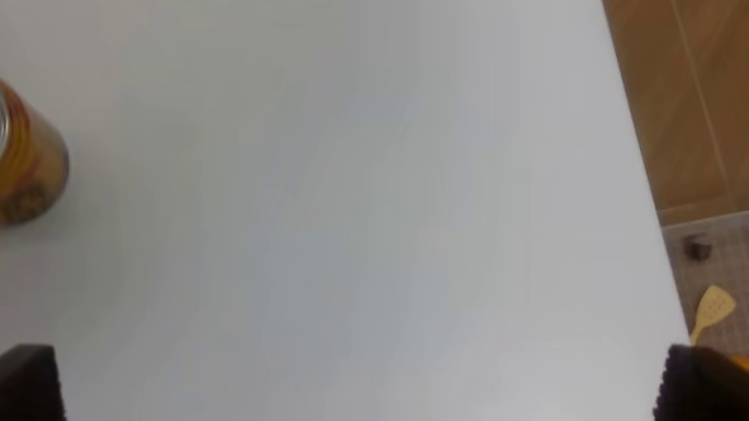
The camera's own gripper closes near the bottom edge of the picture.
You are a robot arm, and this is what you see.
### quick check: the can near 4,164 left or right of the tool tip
I'd say left.

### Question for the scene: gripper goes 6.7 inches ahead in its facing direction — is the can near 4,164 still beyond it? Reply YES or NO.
YES

